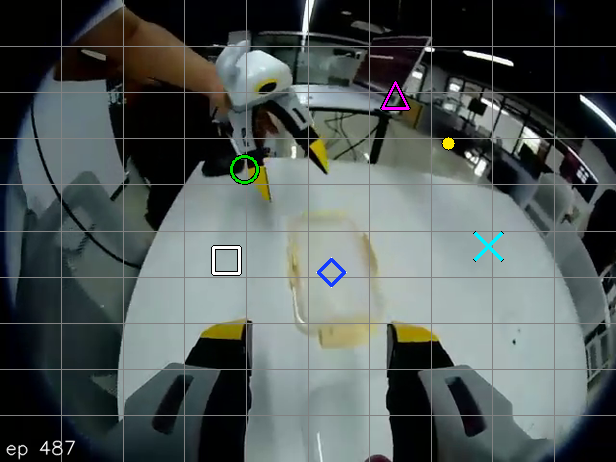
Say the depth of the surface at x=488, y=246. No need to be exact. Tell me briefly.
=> Somewhere near 34 centimeters.
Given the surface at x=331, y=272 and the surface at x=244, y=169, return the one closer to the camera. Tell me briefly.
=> Should be the surface at x=331, y=272.
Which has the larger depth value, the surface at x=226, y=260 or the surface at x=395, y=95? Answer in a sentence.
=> The surface at x=395, y=95 is further away.
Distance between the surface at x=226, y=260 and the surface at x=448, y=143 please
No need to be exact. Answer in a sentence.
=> My estimate is 540 centimeters.
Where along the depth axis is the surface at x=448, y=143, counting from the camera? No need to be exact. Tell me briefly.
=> About 385 centimeters.
